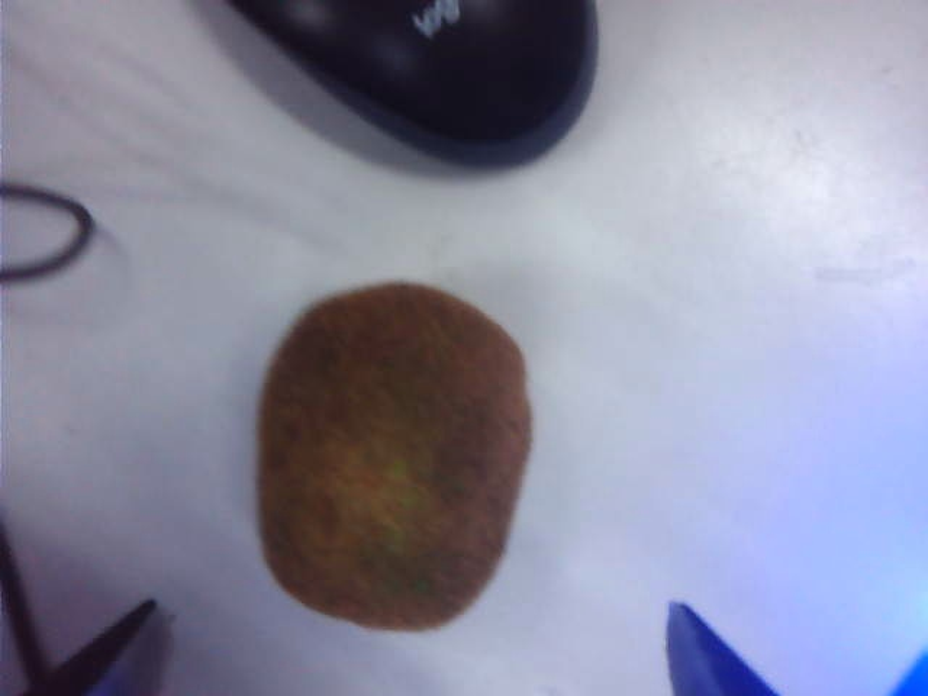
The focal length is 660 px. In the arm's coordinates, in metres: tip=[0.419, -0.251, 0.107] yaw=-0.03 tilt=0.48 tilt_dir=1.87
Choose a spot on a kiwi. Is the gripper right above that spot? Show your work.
Kiwi: at (393, 454)
Spot straight below the gripper: (448, 551)
Gap right in the picture ≈ -0.010 m
Gap up in the picture ≈ 0.018 m
Picture right, in the arm's axes = (cos(yaw), sin(yaw)) = (cos(-0.03), sin(-0.03)) = (1.000, -0.030)
Picture up, in the arm's axes = (-sin(yaw), cos(yaw)) = (0.030, 1.000)
Move = gap right · picture right + gap up · picture up = -0.010 · (1.000, -0.030) + 0.018 · (0.030, 1.000) = (-0.009, 0.018) m
New position = tip + move = (0.419, -0.251) + (-0.009, 0.018) = (0.410, -0.233) m
Distance to move = √((-0.009)² + 0.018²) = 0.02012 m
Lined up (within 0.02 m)? 0.02012 ≥ 0.02, so no
